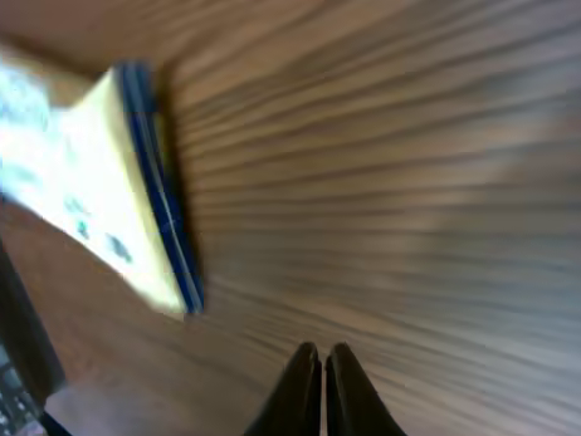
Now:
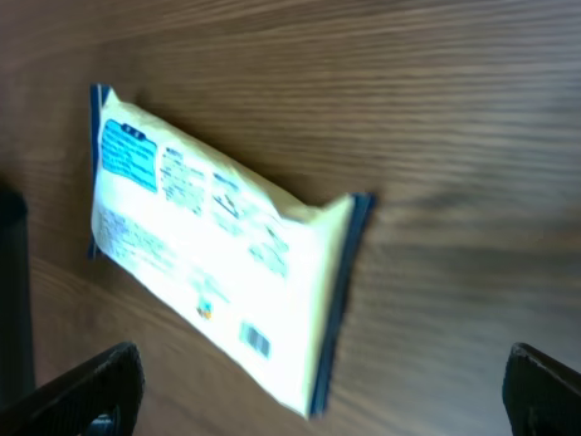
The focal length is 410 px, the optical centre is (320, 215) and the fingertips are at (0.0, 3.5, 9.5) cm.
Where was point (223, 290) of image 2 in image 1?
[84, 205]
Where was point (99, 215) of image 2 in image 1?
out of view
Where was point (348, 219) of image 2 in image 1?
[119, 89]
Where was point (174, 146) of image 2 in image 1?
out of view
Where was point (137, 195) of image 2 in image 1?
out of view
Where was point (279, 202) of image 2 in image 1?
[60, 91]
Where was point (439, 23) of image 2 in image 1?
out of view
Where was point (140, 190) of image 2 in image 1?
out of view
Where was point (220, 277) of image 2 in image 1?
[74, 190]
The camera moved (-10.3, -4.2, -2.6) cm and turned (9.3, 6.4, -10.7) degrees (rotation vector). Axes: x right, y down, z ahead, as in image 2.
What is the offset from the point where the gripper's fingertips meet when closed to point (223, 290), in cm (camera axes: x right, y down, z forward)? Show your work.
Same point in image 1: (84, 205)
Lens distortion: small
With the camera's turn undone = (84, 205) rotated by (-9.3, -6.4, 10.7) degrees = (19, 222)
Disparity in x = 19 - 223 = -204 px
Pixels from centre = 19 - 320 = -301 px
Depth = (focal length × move right - pixels from centre × move ahead) / disparity = (410 × (-10.3) - (-301) × (-2.6)) / (-204) = (-4223 - 782.6) / (-204) = -5005.6 / (-204) = 24.5 cm
Right of the camera = (x - centre x) × depth / focal length = (223 - 320) × 24.5 / 410 = -5.8 cm
Down from the camera = (y - centre y) × depth / focal length = (290 - 215) × 24.5 / 410 = 4.5 cm
Offset = (right, down, depth) - fingertips = (-5.8, 4.5, 24.5) - (0.0, 3.5, 9.5) = (-5.8, 1.0, 15.0) cm
Between the fingers? no
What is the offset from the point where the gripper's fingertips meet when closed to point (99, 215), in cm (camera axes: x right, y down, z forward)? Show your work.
Same point in image 1: out of view, so can't triangulate
Depth by eye ≈ 29.3 cm
Right of the camera = (x - centre x) × depth / focal length = (99 - 320) × 29.3 / 410 = -15.8 cm
Down from the camera = (y - centre y) × depth / focal length = (215 - 215) × 29.3 / 410 = 0.0 cm
Offset = (right, down, depth) - fingertips = (-15.8, 0.0, 29.3) - (0.0, 3.5, 9.5) = (-15.8, -3.5, 19.8) cm
Between the fingers? no
